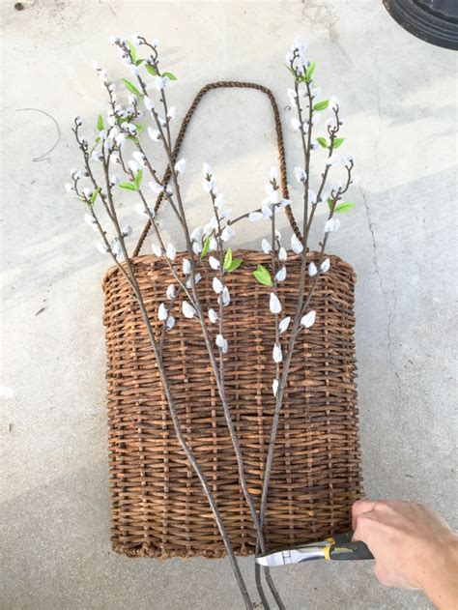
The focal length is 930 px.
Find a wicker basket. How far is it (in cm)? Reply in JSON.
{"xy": [304, 416], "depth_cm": 92.9}
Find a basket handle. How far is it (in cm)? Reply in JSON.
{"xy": [183, 136], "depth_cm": 112.8}
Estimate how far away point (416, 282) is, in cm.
112.8
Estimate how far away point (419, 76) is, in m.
1.167
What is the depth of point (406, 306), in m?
1.124
